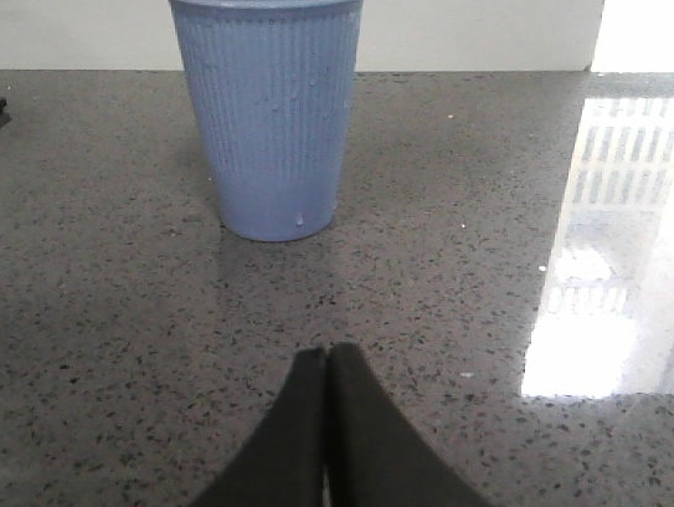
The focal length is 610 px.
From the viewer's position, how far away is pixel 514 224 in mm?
299

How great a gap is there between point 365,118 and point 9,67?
32.9 cm

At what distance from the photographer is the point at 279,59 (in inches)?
8.91

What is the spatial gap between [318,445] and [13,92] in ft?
1.594

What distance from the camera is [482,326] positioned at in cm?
23.2

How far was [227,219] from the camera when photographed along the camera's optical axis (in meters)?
0.284

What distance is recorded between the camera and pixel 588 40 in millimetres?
519

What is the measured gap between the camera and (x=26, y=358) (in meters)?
0.213

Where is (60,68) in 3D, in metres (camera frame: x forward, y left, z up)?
(0.528, 0.243, 0.162)

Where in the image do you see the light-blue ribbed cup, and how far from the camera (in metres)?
[267,103], 0.237 metres

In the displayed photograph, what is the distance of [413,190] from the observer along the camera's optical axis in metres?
0.331

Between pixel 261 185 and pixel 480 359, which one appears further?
pixel 261 185

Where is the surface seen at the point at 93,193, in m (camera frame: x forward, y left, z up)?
(0.324, 0.130, 0.032)

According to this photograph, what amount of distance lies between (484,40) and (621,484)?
1.401 feet

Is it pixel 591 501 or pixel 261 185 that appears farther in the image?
pixel 261 185

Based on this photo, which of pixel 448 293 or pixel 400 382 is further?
pixel 448 293

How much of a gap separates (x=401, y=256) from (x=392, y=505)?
0.684 feet

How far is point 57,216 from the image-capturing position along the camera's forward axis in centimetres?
30.0
